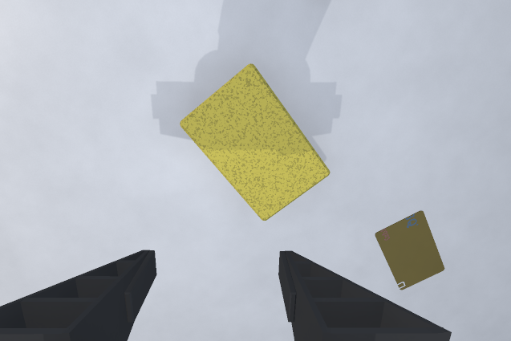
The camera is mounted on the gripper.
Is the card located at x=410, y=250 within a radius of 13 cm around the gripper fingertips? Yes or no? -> No.
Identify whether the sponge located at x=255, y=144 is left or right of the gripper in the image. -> Right.
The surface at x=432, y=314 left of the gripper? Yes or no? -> No.
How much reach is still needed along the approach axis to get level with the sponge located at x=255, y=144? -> 11.3 cm.
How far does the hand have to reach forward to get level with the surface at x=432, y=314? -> 16.1 cm.
